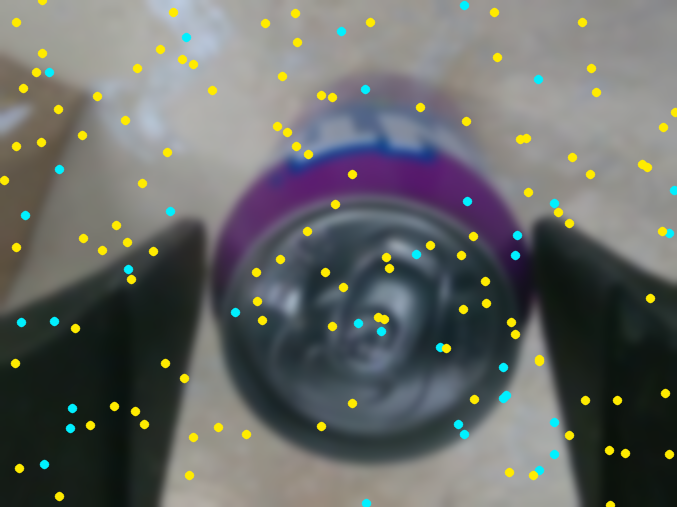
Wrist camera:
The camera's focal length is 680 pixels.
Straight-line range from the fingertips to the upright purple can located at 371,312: 3.0 cm.
